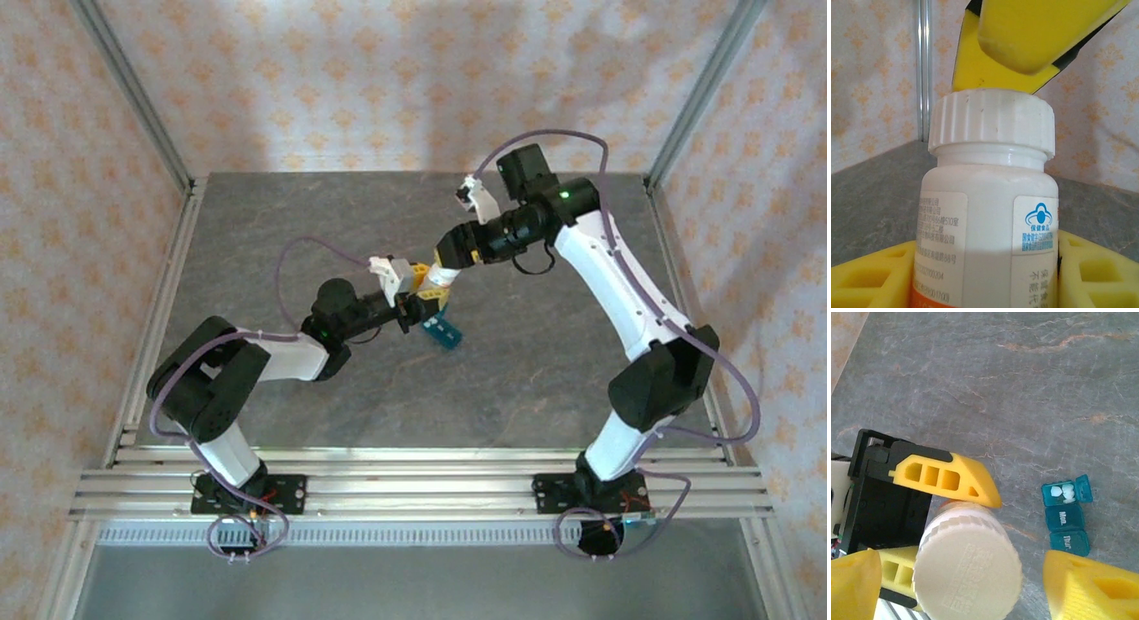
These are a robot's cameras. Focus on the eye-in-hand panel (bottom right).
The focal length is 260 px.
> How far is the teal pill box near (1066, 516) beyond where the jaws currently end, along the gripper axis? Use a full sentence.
Moving straight along its axis, the tool tip reaches the level of the teal pill box near (1066, 516) after 16.8 centimeters.
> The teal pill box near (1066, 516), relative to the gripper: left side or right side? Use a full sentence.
Relative to the gripper, the teal pill box near (1066, 516) is on the right.
